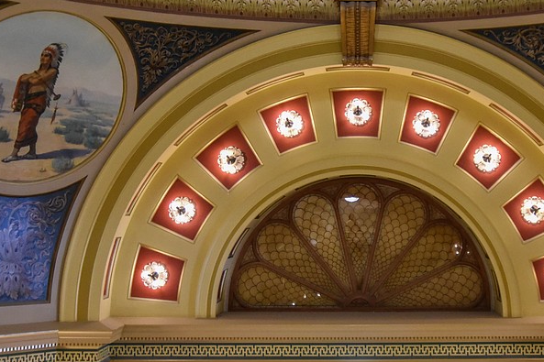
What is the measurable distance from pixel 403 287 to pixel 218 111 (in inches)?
182

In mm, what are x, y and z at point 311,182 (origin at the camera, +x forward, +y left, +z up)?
(14927, -684, -33)

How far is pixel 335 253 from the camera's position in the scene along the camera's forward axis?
50.7 ft

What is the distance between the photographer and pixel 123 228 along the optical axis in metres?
14.0

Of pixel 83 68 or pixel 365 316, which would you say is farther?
pixel 365 316

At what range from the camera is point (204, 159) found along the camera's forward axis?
47.4 ft

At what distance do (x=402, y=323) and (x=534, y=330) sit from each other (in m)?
2.12

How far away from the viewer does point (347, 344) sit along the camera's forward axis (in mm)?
13818

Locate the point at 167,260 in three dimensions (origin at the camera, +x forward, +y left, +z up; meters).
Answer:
(14.57, 1.73, -1.33)

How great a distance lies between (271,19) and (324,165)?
2952 mm

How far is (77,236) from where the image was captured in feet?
43.7

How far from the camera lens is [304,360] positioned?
45.6 feet

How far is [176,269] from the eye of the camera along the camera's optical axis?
1458cm

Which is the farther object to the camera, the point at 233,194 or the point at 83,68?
the point at 233,194

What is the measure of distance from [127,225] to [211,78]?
2984mm

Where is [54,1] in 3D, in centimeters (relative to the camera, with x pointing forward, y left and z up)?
(1147, 276, 229)

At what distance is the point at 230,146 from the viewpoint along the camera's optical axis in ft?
47.3

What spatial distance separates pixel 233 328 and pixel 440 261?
403 cm

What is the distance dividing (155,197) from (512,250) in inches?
235

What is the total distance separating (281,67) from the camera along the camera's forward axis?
42.3 ft
